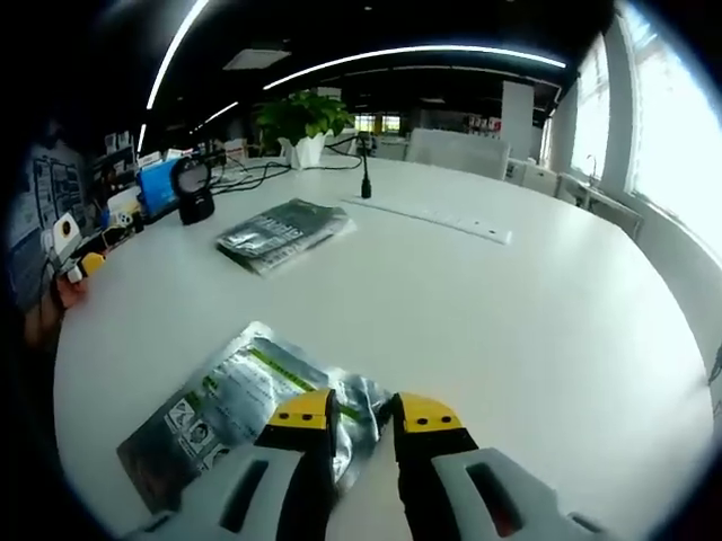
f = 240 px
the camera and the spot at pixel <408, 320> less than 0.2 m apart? Yes
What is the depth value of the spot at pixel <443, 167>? 0.904 m
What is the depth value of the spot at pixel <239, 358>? 0.136 m
